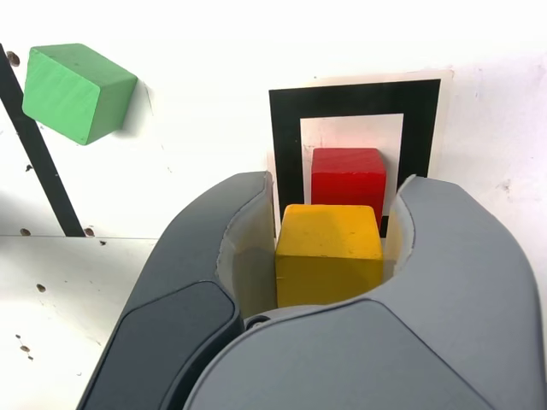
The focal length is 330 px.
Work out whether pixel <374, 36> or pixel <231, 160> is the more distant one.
pixel <231, 160>
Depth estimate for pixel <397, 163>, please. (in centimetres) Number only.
21.1
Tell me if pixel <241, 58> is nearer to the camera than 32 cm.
yes
